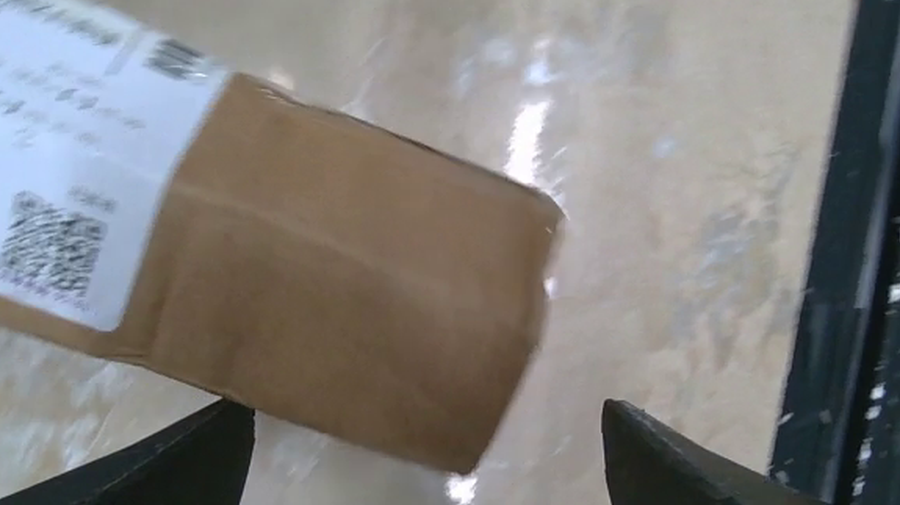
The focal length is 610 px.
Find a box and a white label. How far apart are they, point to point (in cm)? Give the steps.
Box: at (224, 236), depth ≈ 11.5 cm
White label: at (79, 105), depth ≈ 11.1 cm
Difference across the image ≈ 3.5 cm
Depth difference = 11.5 - 11.1 = 0.4 cm
Straight-line distance = sqrt(difference across the image^2 + depth difference^2) = sqrt(3.5^2 + 0.4^2) = 3.5 cm
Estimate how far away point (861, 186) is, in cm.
24.8
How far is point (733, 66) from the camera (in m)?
0.23
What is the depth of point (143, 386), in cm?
19.5
